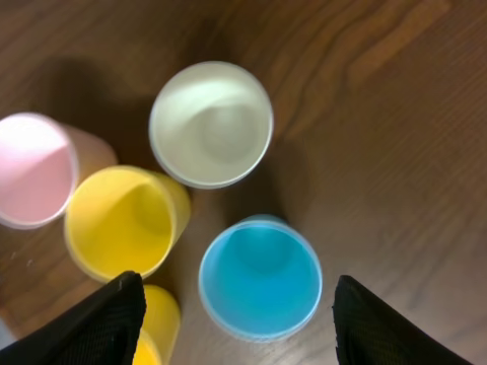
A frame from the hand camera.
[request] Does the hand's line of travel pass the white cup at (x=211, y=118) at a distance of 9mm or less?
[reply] no
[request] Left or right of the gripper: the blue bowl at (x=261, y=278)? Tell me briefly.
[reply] The blue bowl? right.
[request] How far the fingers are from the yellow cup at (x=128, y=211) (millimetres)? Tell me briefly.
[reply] 211mm in a straight line.
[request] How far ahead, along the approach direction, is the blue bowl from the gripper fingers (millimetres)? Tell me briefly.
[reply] 147mm ahead.
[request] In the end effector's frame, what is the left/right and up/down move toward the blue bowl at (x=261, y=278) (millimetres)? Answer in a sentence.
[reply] It's 22mm to the right and 119mm down.
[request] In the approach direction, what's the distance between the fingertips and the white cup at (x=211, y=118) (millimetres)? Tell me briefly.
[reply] Something like 207mm.
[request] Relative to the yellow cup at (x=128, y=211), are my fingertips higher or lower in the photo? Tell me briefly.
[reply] The fingertips are lower in the photo.
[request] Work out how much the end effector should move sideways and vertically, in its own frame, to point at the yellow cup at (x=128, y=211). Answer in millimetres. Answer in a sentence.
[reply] You'd move 93mm to the left and 71mm down.
